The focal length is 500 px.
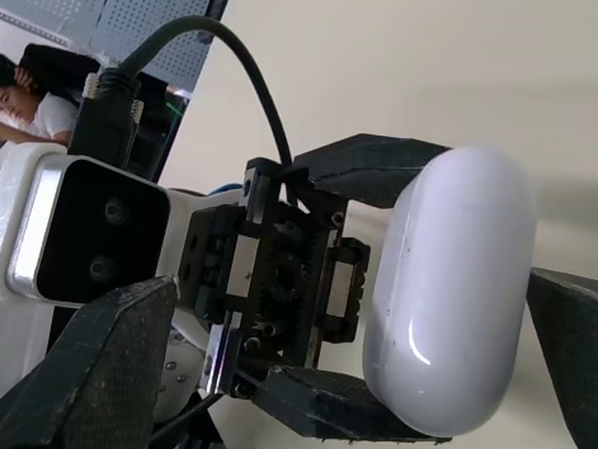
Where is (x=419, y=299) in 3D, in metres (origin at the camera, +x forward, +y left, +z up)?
(0.083, -0.020, -0.013)

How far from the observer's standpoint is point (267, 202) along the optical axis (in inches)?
6.64

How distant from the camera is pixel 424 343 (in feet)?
0.265

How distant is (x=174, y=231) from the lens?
17.0 cm

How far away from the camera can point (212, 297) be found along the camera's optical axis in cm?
15.9

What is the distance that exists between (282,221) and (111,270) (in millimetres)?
60

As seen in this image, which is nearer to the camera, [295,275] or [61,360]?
[61,360]

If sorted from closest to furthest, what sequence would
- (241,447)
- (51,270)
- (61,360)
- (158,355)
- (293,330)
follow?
(61,360), (158,355), (51,270), (293,330), (241,447)

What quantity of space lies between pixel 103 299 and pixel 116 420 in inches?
0.78

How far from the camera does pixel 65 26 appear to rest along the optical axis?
1236mm

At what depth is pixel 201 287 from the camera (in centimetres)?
16.2

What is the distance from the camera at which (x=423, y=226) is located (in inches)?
3.41

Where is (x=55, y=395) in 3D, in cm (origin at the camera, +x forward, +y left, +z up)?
(6.0, 3.0, -2.1)

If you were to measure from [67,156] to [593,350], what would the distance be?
5.23 inches

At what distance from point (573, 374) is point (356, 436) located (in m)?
0.043

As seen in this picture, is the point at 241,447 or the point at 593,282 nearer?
the point at 593,282

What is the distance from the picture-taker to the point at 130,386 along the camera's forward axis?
3.00 inches

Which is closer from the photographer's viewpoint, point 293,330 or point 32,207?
point 32,207

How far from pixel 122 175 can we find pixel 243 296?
0.174 feet

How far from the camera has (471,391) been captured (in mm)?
80

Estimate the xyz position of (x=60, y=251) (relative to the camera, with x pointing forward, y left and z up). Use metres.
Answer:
(0.136, 0.065, -0.008)

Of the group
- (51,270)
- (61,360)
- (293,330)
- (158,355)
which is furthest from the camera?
(293,330)
